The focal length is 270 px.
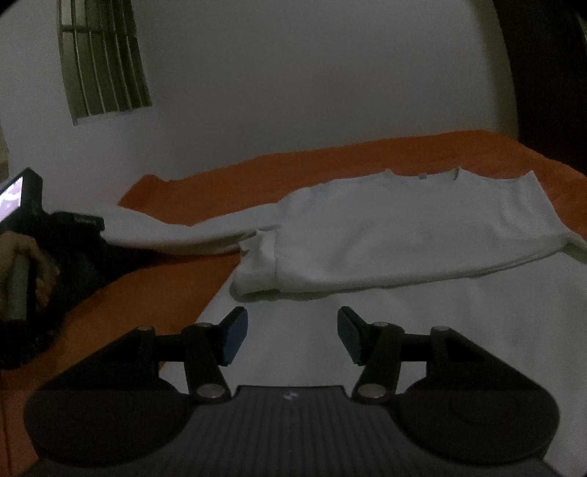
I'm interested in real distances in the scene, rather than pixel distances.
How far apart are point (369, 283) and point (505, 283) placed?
0.147 m

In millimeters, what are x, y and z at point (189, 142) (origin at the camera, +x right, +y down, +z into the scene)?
(-436, -446, 1046)

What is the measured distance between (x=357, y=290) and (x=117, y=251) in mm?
374

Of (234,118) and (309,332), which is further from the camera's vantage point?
(234,118)

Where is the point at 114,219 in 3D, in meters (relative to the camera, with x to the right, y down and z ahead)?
(-0.320, -0.048, 0.412)

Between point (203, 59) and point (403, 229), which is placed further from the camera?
point (203, 59)

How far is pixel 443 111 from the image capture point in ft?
2.807

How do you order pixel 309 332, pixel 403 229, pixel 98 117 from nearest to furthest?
pixel 309 332
pixel 403 229
pixel 98 117

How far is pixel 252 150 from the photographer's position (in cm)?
104.6

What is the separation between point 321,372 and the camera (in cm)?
18.9

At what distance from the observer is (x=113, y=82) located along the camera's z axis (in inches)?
29.47

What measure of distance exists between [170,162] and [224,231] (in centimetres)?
93.0

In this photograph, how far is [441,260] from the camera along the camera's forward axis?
0.835 ft

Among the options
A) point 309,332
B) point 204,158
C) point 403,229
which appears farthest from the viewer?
point 204,158

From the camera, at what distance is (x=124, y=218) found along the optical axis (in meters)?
0.425

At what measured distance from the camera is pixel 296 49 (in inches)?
31.49

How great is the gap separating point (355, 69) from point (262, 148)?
489 millimetres

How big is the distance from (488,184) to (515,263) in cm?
23.5

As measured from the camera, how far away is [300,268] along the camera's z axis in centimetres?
27.6

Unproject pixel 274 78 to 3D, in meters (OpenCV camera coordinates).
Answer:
(-0.062, -0.630, 0.872)

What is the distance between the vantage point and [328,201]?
17.66 inches

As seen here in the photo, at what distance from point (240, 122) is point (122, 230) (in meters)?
0.755

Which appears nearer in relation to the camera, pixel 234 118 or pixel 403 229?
pixel 403 229
